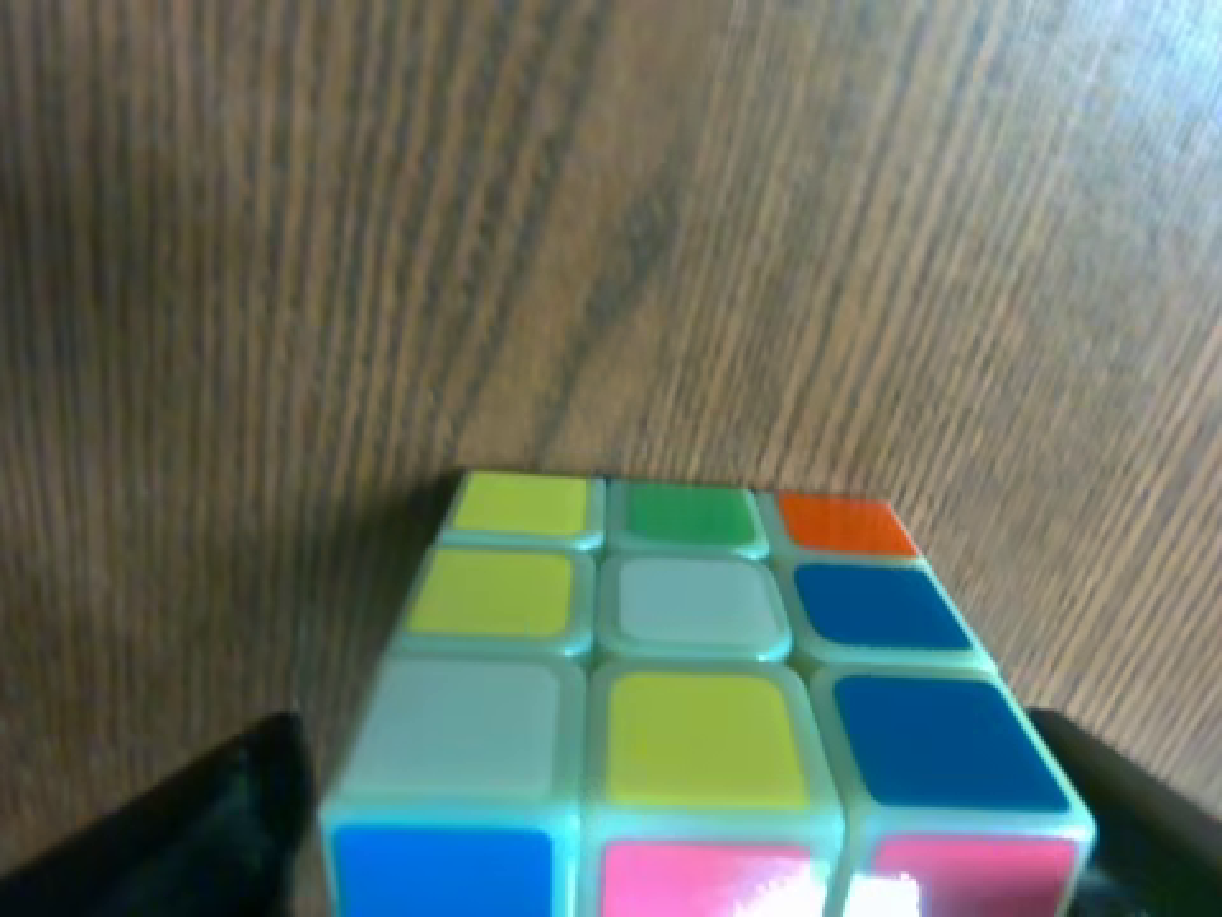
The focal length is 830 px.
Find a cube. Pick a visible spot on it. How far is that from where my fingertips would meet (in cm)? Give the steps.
Where the fingertips would meet: pixel (637, 759), depth ≈ 9.5 cm
Cube: pixel (451, 803), depth ≈ 5.7 cm
Forward = object depth - fingertip depth = 5.7 - 9.5 = -3.8 cm
Right of the fingertips ≈ -1.3 cm
Down from the fingertips ≈ -1.1 cm
Distance = √(forward² + right² + down²) = √((-3.8)² + (-1.3)² + (-1.1)²) = 4.2 cm
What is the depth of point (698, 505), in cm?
10.4
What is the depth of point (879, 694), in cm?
7.3
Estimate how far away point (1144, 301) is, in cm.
10.2
